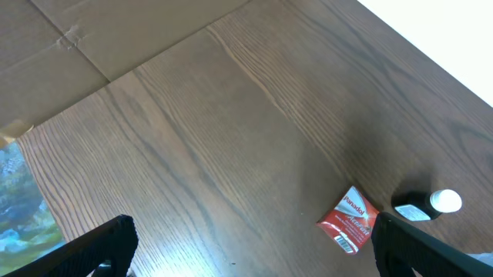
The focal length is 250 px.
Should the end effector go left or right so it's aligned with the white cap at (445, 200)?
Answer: Right.
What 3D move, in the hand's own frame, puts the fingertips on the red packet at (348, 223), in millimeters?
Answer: The fingertips will meet the red packet at (348, 223) after a gripper-frame move of 160 millimeters to the right, 224 millimeters down and 227 millimeters forward.
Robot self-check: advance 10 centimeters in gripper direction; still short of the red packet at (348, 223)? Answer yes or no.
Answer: yes
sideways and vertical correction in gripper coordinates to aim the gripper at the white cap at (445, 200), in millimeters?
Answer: To center the white cap at (445, 200) on the tool axis, the gripper moves 270 millimeters to the right and 152 millimeters down.
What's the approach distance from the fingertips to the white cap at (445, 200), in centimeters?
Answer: Around 19.7 centimeters to go.
